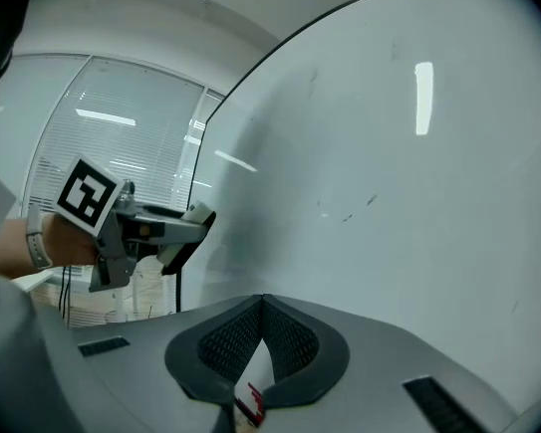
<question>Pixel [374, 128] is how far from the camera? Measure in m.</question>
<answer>0.120 m</answer>
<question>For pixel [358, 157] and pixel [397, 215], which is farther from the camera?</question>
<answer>Pixel [358, 157]</answer>
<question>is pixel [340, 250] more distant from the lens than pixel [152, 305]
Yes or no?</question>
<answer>No</answer>
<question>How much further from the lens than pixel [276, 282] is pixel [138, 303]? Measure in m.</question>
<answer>0.538 m</answer>
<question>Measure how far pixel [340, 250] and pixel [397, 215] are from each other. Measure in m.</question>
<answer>0.059 m</answer>
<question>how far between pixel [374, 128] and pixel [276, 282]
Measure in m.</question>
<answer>0.205 m</answer>
